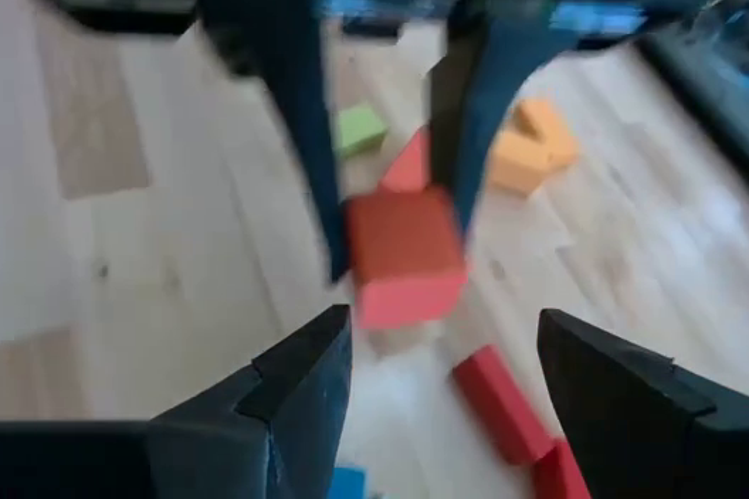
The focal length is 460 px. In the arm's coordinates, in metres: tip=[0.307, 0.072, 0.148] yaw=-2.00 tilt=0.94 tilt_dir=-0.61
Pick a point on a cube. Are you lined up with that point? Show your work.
Cube: at (403, 251)
Spot straight below the gripper: (356, 438)
Error right in the picture: about -0.011 m (as if seen from straight overhead; perspective puts the point's pixel right of the landing spot)
Error up in the picture: about 0.024 m
Picture right, in the arm's axes = (cos(yaw), sin(yaw)) = (cos(-2.00), sin(-2.00)) = (-0.416, -0.909)
Picture up, in the arm's axes = (-sin(yaw), cos(yaw)) = (0.909, -0.416)
Move = error right * picture right + error up * picture up = -0.011 * (-0.416, -0.909) + 0.024 * (0.909, -0.416) = (0.026, 0.000) m
Goal = tip + move = (0.307, 0.072) + (0.026, 0.000) = (0.333, 0.072) m
Distance to move = sqrt(0.026^2 + 0.000^2) = 0.026 m
Lined up (within 0.02 m)? 0.026 >= 0.02, so no
